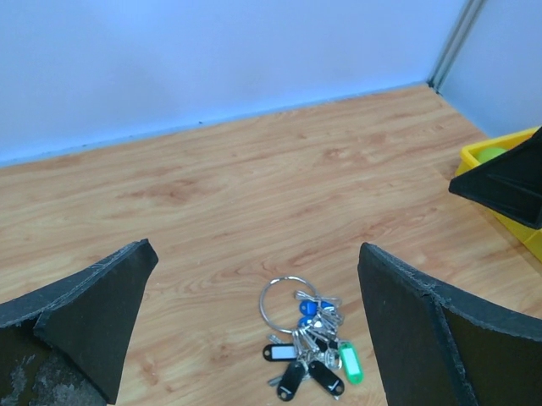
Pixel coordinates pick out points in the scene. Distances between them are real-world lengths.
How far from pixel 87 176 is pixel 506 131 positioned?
2.926 ft

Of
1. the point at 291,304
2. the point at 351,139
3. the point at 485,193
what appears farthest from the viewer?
the point at 351,139

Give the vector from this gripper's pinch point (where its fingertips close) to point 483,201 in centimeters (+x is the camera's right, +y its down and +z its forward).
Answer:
(18.0, -2.0, 15.3)

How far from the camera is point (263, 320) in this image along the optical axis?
0.484 meters

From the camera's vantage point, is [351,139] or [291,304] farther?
[351,139]

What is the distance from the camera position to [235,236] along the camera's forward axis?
22.29 inches

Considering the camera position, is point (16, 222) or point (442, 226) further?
point (442, 226)

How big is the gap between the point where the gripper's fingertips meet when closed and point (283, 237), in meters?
0.428

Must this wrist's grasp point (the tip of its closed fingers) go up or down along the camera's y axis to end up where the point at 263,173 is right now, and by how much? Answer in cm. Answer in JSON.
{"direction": "up", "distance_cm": 7.1}

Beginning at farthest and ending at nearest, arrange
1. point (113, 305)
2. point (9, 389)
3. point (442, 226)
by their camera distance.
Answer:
point (442, 226)
point (113, 305)
point (9, 389)

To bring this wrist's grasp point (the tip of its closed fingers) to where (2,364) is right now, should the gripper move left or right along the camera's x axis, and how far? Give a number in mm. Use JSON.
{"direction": "left", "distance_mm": 39}

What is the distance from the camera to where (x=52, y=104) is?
59.5cm

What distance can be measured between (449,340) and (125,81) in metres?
0.661

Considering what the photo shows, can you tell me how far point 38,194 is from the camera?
0.573 metres

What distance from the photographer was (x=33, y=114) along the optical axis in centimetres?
59.4

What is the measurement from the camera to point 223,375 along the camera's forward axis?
433 millimetres

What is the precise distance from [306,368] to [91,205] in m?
0.407

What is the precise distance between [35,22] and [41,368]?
595mm

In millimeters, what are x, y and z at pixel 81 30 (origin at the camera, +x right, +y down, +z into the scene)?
(-286, -260, 537)

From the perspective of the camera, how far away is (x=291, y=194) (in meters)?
0.637

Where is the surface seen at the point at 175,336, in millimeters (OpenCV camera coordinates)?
(-121, 169, 457)

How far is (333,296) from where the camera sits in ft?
1.701

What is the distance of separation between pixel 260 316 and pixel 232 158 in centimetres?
30.8

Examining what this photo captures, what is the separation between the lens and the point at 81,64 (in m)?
0.572

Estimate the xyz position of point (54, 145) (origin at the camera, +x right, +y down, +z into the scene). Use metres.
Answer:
(-0.396, -0.104, 0.649)

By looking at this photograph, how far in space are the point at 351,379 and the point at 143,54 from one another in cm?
58.0

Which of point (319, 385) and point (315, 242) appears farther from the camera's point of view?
point (315, 242)
